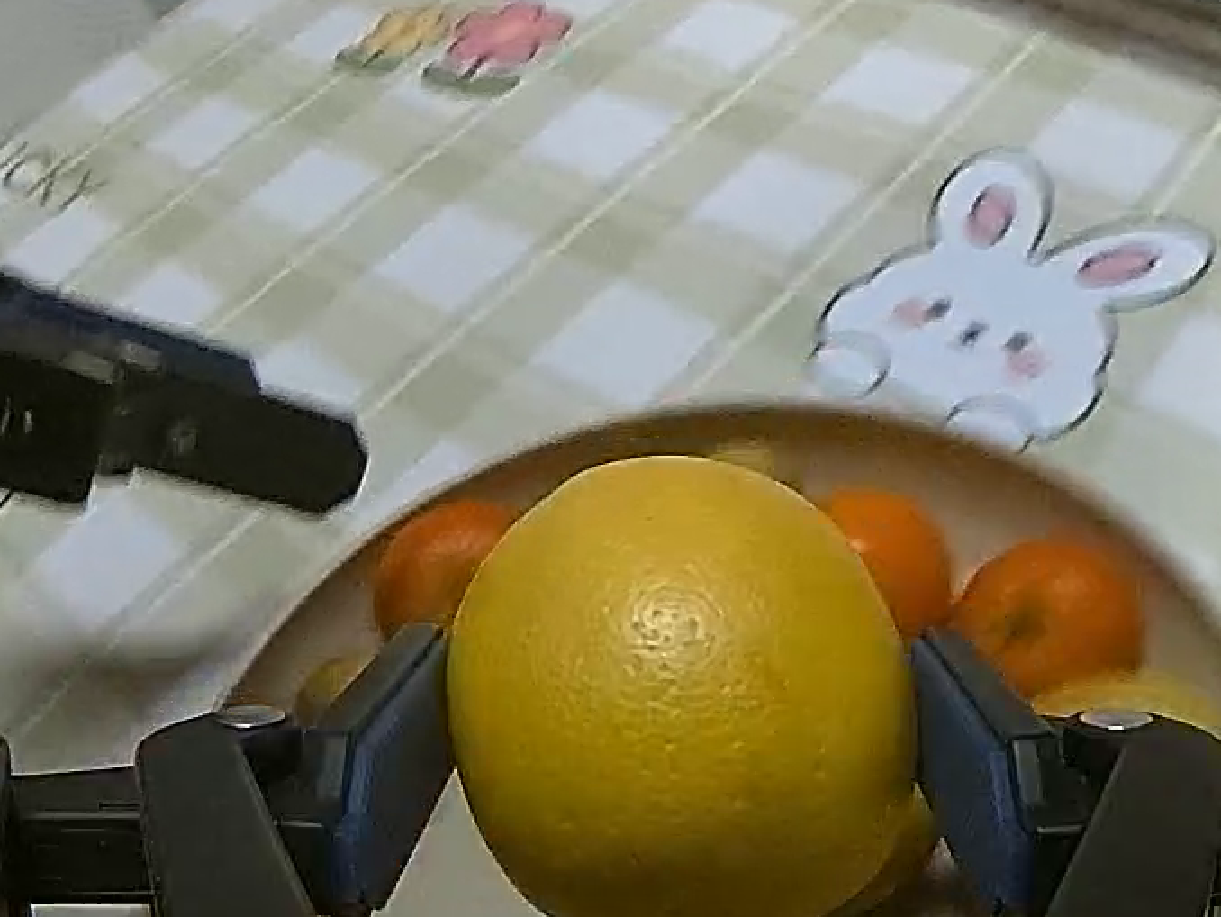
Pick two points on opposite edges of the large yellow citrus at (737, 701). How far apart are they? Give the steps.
Real size ≈ 4.4 cm
Endpoints: (451, 725), (910, 687)
Size in pixels = √((910 − 451)² + (725 − 687)²) = 461 px
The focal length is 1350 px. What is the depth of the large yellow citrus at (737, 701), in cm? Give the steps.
Distance = focal length × real size / size in pixels = 1350 × 4.4 / 461 = 12.9 cm
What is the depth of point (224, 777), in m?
0.087
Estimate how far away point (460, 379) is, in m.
0.365
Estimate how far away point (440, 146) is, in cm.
44.8
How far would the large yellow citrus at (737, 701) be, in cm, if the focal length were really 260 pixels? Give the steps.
Distance = focal length × real size / size in pixels = 260 × 4.4 / 461 = 2.5 cm
